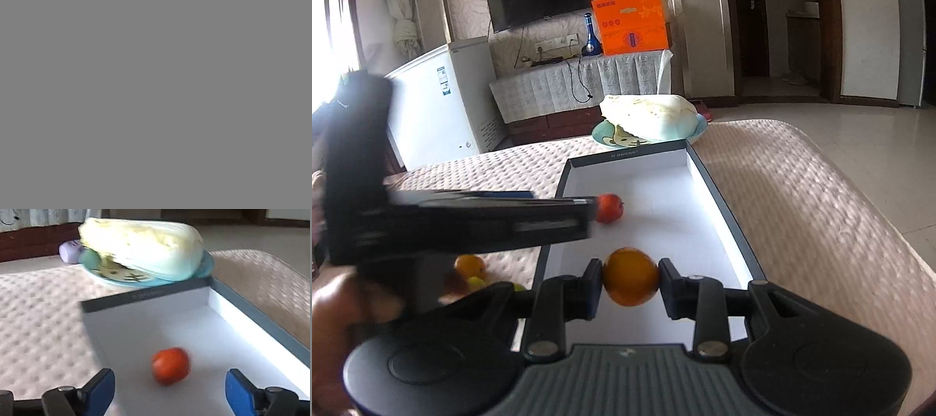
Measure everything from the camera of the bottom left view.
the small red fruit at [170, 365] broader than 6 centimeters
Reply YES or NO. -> NO
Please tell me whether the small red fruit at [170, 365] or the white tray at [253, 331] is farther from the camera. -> white tray
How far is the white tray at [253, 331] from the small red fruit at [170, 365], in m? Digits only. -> 0.117
